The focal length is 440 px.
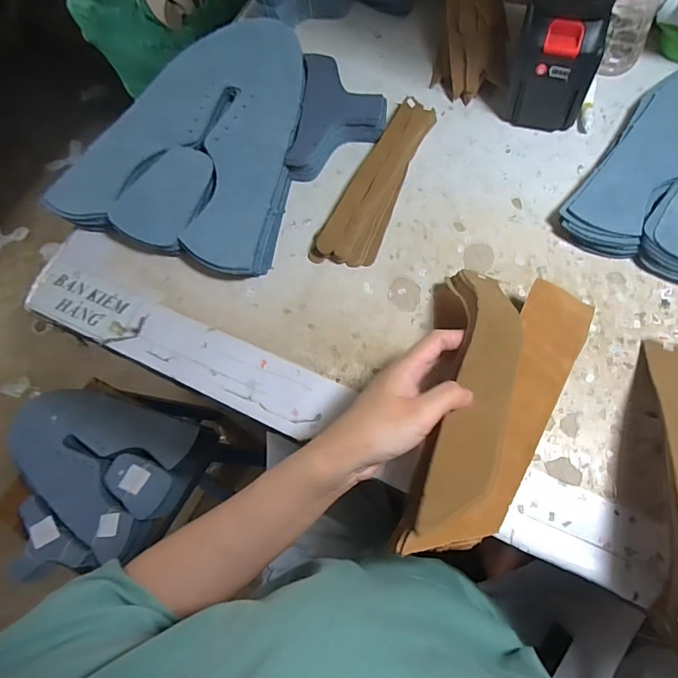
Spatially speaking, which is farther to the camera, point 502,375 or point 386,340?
point 386,340

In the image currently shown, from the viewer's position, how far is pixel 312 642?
7.91 inches

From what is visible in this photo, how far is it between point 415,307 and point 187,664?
0.30 metres

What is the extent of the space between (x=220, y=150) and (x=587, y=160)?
1.222ft

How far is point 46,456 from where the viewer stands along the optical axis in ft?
2.48

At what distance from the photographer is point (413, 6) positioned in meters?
0.55

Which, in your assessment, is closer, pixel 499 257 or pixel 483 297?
pixel 483 297

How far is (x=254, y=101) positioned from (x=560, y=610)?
63.5 cm

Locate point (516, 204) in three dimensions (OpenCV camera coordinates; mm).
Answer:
(181, -134, 427)

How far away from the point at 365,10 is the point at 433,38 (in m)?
0.09

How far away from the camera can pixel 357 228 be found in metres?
0.43

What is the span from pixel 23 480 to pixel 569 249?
866 millimetres

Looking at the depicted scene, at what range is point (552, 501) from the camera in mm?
324

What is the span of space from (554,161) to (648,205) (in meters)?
0.10

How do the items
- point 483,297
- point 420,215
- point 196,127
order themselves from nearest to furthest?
point 483,297
point 420,215
point 196,127

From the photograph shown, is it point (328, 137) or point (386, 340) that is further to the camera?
point (328, 137)

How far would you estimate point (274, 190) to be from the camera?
0.45 m

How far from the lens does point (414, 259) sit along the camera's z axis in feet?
1.39

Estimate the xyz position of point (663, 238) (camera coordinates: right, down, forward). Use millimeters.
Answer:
(289, -89, 357)

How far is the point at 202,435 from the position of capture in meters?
0.73

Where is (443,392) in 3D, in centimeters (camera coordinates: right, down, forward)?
(7.0, 3.5, 27.5)

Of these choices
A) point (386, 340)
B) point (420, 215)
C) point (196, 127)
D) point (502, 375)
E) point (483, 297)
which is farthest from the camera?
point (196, 127)

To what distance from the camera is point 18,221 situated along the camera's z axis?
173.2 centimetres
